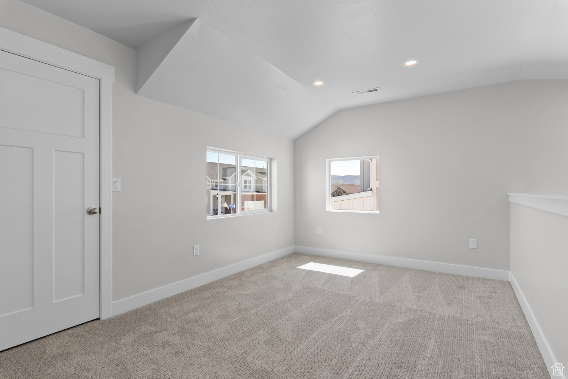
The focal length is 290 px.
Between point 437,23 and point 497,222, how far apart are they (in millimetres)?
2628

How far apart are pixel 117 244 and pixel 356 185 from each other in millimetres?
3540

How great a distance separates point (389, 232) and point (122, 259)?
3466mm

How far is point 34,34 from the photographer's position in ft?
6.89

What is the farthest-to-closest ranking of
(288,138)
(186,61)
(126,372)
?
(288,138) > (186,61) > (126,372)

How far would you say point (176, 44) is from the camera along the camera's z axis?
2414 mm

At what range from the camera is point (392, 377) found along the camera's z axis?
1729mm

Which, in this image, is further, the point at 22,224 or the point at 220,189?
the point at 220,189

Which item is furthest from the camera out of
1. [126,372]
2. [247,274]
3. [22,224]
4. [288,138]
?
[288,138]

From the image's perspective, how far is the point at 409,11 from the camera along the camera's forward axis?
2.12 meters

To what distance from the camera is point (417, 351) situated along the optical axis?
6.59ft

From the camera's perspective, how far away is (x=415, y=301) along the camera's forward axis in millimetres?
2918

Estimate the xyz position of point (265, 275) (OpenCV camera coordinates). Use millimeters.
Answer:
(-239, 1117, 3768)

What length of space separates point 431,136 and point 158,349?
3976 mm

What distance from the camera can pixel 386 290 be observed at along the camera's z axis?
3.21 m

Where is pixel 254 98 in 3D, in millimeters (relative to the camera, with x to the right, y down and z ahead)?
(-362, -1110, 3525)

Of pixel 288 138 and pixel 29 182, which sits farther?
pixel 288 138

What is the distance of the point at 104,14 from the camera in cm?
219

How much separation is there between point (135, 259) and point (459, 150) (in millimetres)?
4052

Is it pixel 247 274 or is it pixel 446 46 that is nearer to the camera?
pixel 446 46

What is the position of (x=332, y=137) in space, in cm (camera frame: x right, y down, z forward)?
(80, -86, 479)

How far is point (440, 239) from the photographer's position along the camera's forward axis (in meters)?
3.95

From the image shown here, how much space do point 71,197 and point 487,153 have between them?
178 inches
